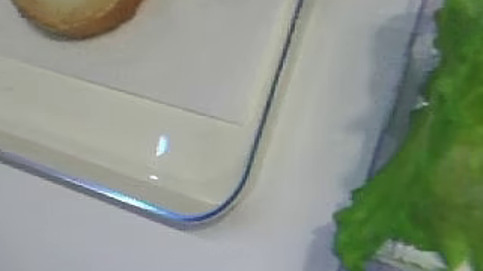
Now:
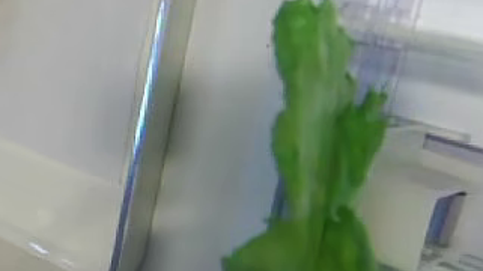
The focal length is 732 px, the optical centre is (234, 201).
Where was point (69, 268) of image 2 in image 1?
[185, 195]
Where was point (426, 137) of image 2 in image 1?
out of view
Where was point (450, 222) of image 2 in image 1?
out of view
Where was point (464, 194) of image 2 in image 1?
out of view
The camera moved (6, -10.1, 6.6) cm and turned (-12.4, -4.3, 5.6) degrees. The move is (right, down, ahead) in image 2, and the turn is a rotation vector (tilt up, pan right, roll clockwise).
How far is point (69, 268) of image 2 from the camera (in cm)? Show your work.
Match in image 1: (185, 195)
Lens distortion: small
Corrected for the turn = (185, 195) rotated by (12.4, 4.3, -5.6) degrees = (231, 36)
Parallax in y = 36 - 268 = -232 px
Pixels from centre = 36 - 201 = -165 px
Depth = (focal length * move down - pixels from centre * move ahead) / parallax = (732 * (-10.1) - (-165) * 6.6) / (-232) = (-7393.2 - (-1089)) / (-232) = -6304.2 / (-232) = 27.2 cm
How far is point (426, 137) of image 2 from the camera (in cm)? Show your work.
Match in image 1: out of view, so can't triangulate
Depth ~ 20.1 cm
